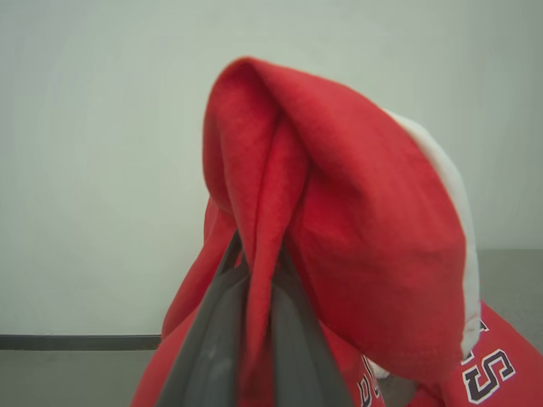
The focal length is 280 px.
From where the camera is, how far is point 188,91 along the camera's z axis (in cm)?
52.5

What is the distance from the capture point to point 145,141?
0.548 meters

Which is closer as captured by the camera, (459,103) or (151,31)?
(151,31)

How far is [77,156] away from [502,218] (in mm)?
971

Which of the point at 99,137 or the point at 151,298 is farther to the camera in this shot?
the point at 151,298

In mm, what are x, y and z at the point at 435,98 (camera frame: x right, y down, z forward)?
(333, -213, 583)

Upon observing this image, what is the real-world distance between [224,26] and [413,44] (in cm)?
35.4

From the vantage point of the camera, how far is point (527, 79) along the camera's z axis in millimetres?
595

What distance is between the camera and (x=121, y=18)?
0.475m

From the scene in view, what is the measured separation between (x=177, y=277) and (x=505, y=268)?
2.497 feet

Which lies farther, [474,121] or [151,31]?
[474,121]

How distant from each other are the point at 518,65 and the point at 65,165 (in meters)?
0.943

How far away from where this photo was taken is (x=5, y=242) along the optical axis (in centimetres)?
58.2

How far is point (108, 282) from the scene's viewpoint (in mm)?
635

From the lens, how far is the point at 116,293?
2.119 feet

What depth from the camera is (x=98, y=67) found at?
0.496m

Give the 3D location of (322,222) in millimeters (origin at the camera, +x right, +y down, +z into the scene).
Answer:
(16, 6, 92)

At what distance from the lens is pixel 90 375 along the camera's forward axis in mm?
636

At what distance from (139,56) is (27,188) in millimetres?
353

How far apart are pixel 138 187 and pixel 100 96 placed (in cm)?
17.5

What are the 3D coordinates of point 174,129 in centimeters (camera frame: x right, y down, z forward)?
(-18.6, -14.2, 54.5)
